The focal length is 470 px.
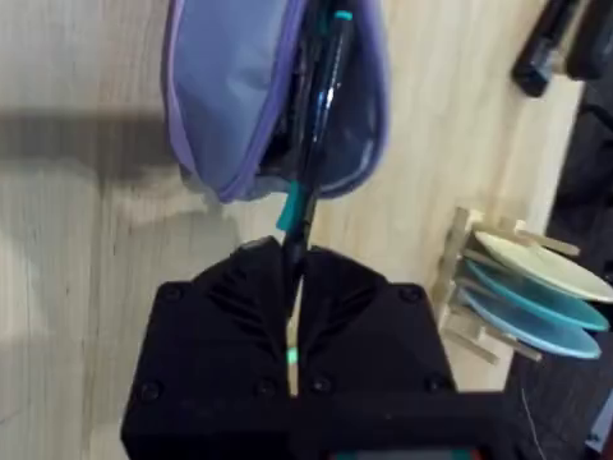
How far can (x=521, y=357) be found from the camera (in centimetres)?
215.7

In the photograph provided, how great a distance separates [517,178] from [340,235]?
211 mm

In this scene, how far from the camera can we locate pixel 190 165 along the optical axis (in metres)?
0.250

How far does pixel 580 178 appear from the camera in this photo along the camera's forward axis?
2054mm

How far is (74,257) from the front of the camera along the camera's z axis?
0.875 feet

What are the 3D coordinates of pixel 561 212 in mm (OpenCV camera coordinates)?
(1092, -75, 2053)

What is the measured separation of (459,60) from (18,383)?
0.389 meters

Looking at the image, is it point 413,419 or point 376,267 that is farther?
point 376,267

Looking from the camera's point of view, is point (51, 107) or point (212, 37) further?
point (51, 107)

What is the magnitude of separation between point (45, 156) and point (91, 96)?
0.041 m

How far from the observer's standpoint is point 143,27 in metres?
0.254

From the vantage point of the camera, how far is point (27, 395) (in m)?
0.274

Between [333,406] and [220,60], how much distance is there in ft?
0.540

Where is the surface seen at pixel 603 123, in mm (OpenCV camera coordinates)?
(1207, -435, 1947)

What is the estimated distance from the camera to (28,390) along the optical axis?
273 mm

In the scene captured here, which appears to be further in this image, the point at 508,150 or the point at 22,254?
the point at 508,150

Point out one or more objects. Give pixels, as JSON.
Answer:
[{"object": "green pen", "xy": [307, 142]}]

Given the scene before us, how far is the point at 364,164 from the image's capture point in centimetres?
22.6
